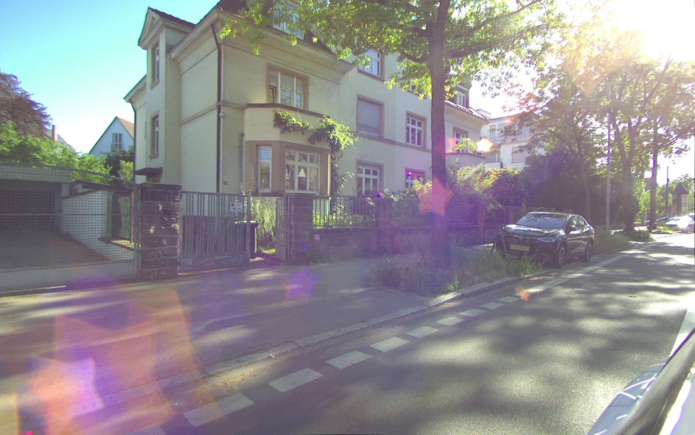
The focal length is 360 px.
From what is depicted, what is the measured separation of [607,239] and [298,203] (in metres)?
14.3

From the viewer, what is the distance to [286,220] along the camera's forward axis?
935cm

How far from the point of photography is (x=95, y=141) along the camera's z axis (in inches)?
2078

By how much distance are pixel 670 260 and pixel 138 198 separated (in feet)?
52.2

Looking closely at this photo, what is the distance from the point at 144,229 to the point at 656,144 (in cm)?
4096

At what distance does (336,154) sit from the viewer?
16892 millimetres

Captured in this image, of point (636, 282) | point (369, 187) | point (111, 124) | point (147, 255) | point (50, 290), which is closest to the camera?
point (50, 290)

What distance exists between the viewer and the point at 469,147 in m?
25.5

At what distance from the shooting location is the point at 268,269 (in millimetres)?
8244

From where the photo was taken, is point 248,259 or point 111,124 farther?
point 111,124

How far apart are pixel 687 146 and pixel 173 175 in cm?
4026

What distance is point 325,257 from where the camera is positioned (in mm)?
9902

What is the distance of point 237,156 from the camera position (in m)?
13.5

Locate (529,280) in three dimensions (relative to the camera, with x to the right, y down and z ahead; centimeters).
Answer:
(436, 151, 838)

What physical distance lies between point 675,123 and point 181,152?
3914 cm

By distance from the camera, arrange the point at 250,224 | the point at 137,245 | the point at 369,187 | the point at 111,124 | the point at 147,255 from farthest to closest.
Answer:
the point at 111,124
the point at 369,187
the point at 250,224
the point at 137,245
the point at 147,255

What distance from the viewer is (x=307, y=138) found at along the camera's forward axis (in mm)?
14164

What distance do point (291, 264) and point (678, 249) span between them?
17825mm

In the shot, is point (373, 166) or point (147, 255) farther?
point (373, 166)

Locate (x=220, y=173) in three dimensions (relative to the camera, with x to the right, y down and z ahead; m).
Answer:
(-4.49, -1.39, 13.17)

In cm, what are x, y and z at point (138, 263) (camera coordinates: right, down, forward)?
(-394, 92, 692)

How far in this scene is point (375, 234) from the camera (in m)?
11.3

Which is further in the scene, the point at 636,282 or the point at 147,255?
the point at 636,282
